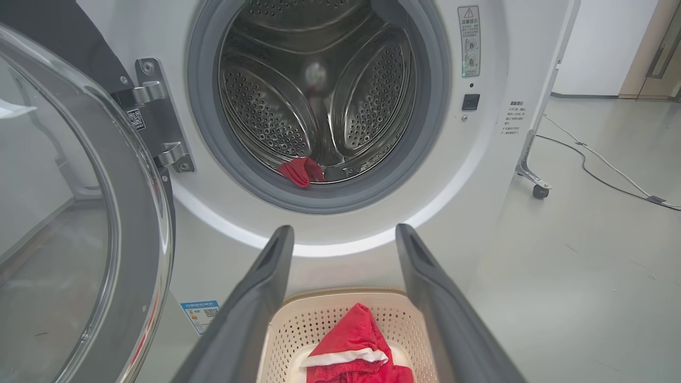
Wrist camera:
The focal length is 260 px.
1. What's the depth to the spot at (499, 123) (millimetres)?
The depth is 346 mm.
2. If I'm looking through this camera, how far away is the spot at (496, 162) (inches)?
15.0 in from the camera.
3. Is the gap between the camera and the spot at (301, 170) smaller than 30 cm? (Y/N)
N
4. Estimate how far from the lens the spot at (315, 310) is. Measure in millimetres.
Its depth is about 485 mm.
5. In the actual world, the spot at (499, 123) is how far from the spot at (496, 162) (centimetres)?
Approximately 6.1 cm.
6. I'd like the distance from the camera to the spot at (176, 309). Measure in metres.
The spot at (176, 309) sits about 0.490 m away.
